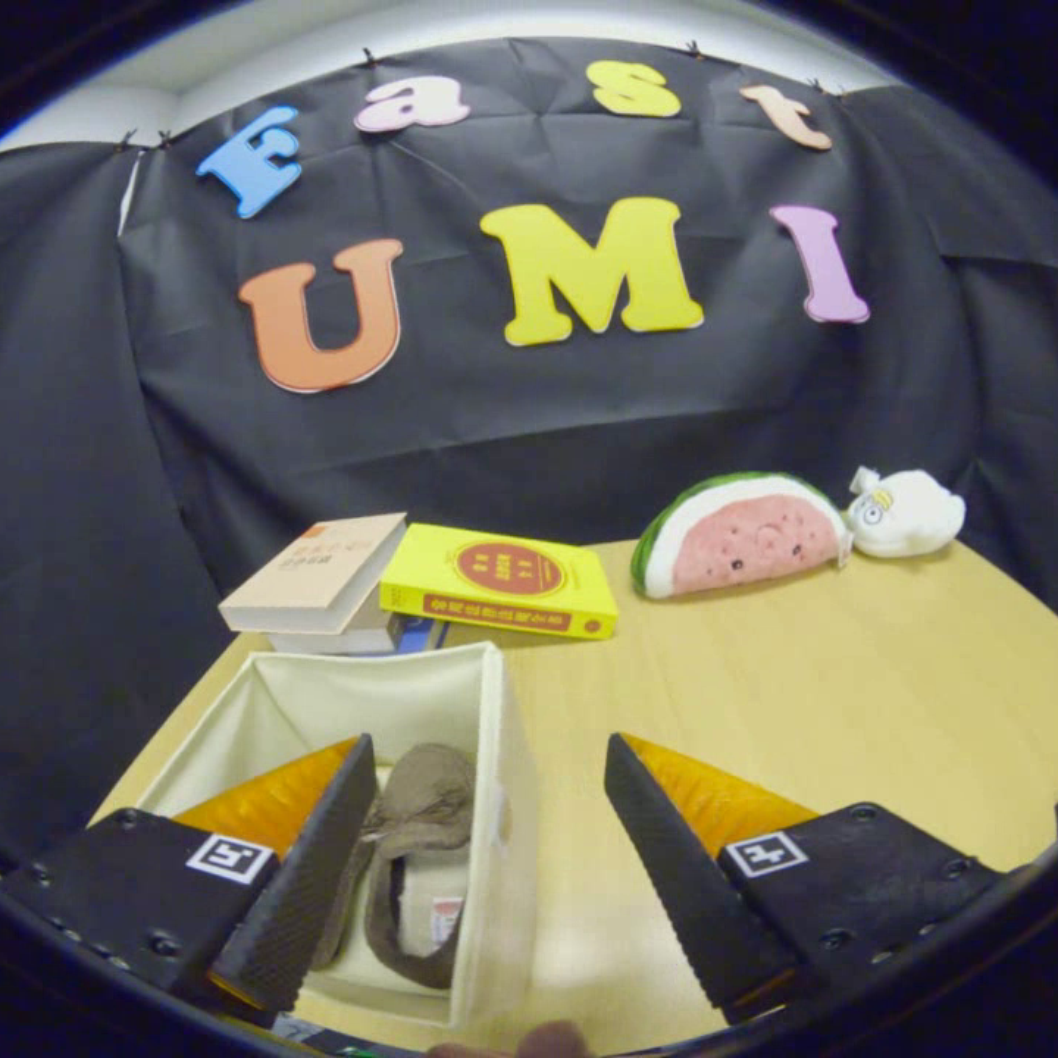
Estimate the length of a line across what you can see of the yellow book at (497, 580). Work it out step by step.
True span ≈ 26.3 cm
Endpoints: (389, 565), (611, 597)
Span in pixels = √((611 - 389)² + (597 - 565)²) = 224 px
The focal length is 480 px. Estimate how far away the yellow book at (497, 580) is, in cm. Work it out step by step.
Depth = focal length × true span / span in pixels = 480 × 26.3 / 224 = 56.4 cm
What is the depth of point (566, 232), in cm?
65.6
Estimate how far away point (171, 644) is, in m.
0.780
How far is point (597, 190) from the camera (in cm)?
60.9
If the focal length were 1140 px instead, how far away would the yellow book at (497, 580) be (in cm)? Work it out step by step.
Depth = focal length × true span / span in pixels = 1140 × 26.3 / 224 = 133.8 cm
